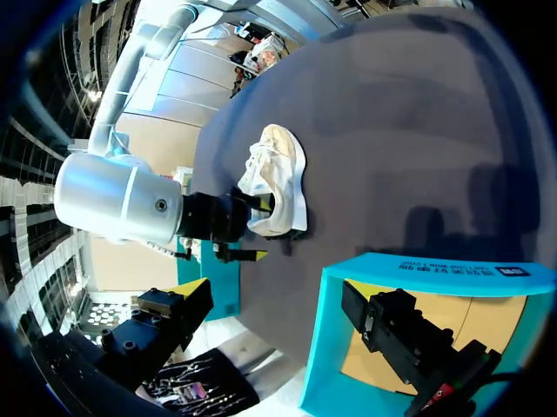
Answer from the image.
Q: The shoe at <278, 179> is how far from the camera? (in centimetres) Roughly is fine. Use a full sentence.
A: From where the picture was taken, the shoe at <278, 179> is about 36 cm away.
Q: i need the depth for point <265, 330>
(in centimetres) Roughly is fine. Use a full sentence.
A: The depth of point <265, 330> is 48 cm.
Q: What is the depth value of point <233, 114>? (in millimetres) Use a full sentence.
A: Point <233, 114> is at a depth of 720 mm.
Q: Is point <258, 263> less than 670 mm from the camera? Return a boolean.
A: True
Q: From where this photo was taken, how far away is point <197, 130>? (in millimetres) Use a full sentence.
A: The camera sees point <197, 130> at a depth of 2098 mm.
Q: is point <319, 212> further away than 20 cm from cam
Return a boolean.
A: True
